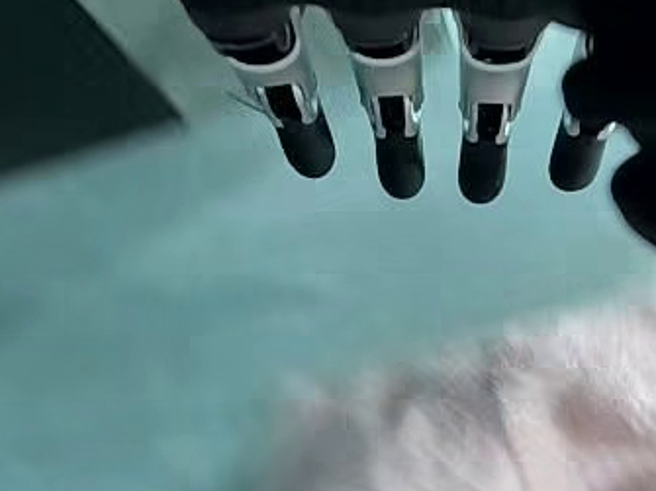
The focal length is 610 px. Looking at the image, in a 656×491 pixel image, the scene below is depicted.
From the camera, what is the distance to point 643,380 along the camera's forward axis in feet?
0.779

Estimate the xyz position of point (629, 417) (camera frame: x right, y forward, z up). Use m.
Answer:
(0.124, 0.234, -0.071)

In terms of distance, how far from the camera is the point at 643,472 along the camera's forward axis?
0.225m

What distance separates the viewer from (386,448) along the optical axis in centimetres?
26.1

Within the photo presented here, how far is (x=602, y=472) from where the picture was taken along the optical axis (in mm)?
230

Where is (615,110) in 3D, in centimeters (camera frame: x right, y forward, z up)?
(3.1, 6.2, 1.5)

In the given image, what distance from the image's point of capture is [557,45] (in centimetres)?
31.6

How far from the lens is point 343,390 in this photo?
0.280 metres

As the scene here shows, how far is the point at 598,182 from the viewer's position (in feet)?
0.914

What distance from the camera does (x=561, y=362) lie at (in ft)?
0.827

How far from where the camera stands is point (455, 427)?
0.256m

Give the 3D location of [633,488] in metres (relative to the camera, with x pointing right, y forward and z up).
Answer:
(0.121, 0.224, -0.097)
